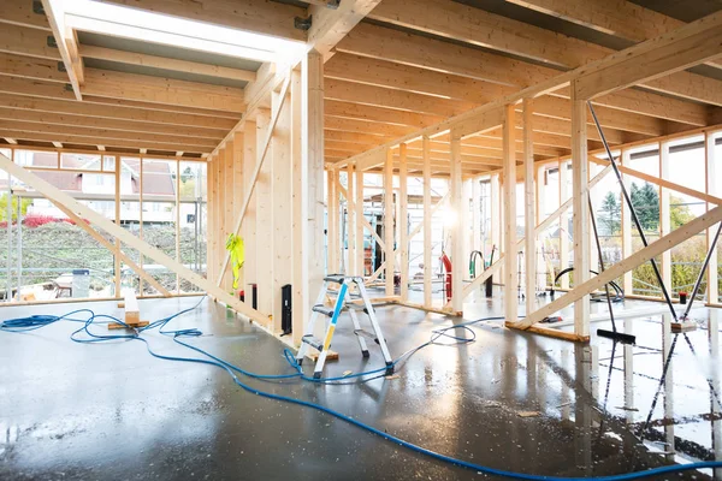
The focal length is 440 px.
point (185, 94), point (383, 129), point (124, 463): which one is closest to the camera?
point (124, 463)

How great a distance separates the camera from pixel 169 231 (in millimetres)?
12898

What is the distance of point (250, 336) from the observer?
5250 millimetres

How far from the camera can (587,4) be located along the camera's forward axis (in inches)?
150

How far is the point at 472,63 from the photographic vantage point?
4957 millimetres

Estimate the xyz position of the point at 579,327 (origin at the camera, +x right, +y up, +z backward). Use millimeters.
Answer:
(2414, -964, -4887)

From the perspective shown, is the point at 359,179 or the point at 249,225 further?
the point at 359,179

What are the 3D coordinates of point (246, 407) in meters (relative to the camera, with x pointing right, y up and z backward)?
(-0.76, -1.10, -2.92)

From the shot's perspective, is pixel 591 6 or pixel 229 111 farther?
pixel 229 111

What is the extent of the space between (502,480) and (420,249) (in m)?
17.2

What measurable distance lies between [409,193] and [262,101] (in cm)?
1111

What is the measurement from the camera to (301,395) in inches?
124

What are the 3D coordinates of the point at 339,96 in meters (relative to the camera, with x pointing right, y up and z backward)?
(-0.27, 1.85, -5.68)

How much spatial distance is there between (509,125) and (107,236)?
31.3 ft

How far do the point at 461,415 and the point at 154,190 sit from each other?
17287mm

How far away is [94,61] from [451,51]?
421 cm

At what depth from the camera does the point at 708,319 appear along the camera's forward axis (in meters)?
6.10

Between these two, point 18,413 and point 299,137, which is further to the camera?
point 299,137

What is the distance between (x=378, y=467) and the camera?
210 cm

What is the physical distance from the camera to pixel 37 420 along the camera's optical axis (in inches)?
106

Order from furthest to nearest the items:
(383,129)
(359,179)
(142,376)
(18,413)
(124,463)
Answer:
(359,179) > (383,129) > (142,376) > (18,413) > (124,463)

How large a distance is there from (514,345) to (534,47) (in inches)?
121

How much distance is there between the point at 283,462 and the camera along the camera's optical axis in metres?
2.15
